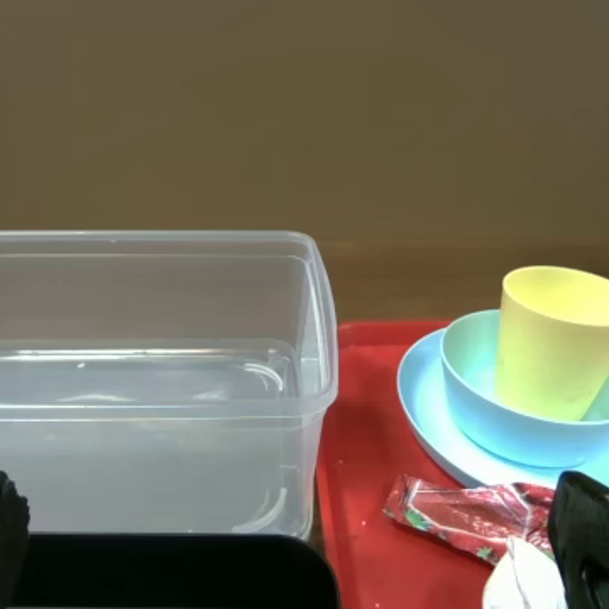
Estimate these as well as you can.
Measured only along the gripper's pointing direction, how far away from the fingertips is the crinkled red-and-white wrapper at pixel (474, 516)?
about 0.137 meters
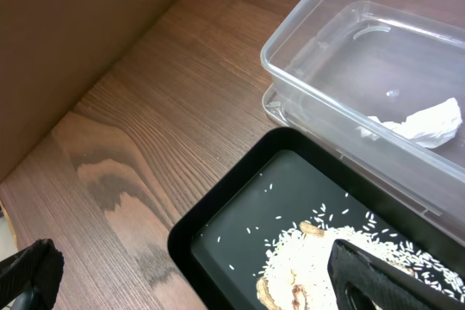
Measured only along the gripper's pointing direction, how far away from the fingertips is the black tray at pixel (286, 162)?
about 0.215 meters
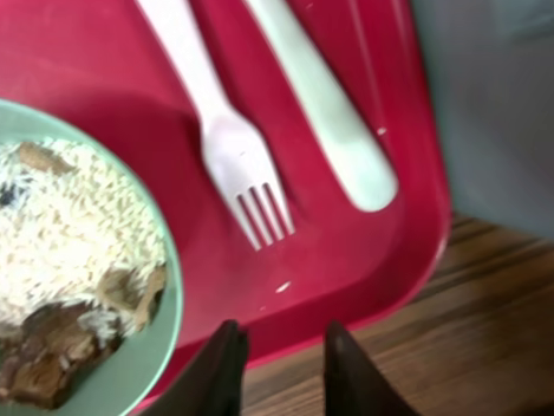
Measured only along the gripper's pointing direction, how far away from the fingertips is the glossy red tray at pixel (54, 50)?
about 0.086 meters
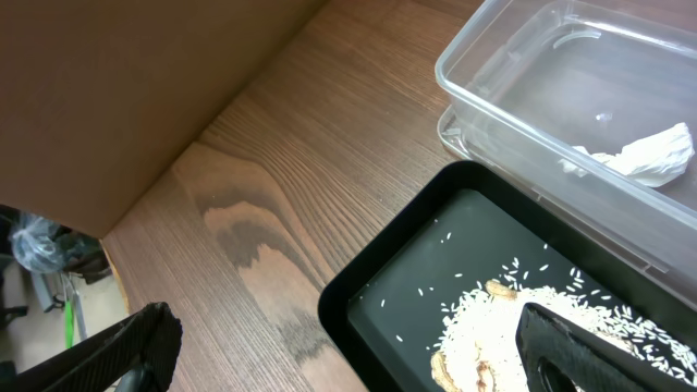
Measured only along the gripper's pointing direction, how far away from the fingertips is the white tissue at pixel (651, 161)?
about 0.164 meters
